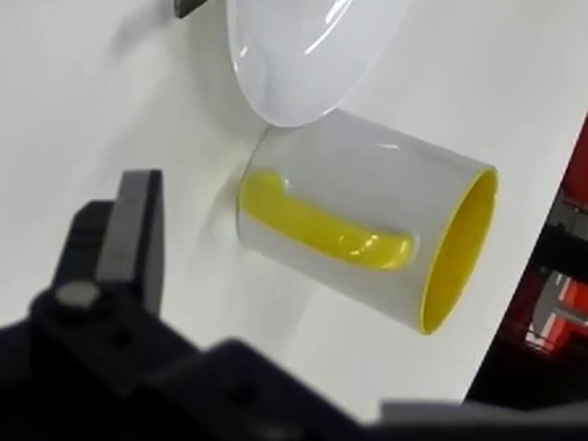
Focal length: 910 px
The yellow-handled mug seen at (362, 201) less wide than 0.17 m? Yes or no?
Yes
